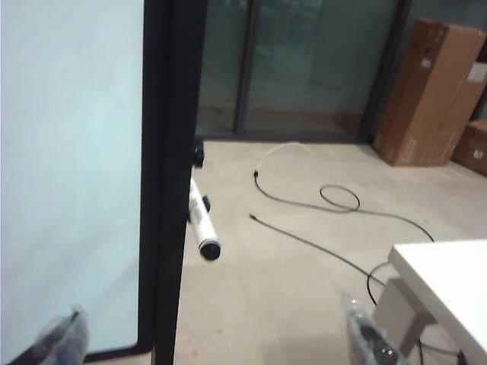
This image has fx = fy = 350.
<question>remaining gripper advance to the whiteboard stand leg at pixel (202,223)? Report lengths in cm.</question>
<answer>14.7</answer>
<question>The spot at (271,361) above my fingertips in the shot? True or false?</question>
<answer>false</answer>
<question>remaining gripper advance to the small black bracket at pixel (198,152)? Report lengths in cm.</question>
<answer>17.7</answer>
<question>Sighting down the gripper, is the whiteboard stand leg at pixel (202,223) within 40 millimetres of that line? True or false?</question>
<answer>false</answer>
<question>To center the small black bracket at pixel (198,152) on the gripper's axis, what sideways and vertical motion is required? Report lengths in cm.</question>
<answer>left: 3.3; down: 3.9</answer>
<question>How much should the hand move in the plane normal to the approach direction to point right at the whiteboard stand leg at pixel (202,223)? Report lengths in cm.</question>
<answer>left: 2.9; down: 8.5</answer>
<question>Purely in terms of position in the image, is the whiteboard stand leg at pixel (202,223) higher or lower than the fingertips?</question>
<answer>higher</answer>
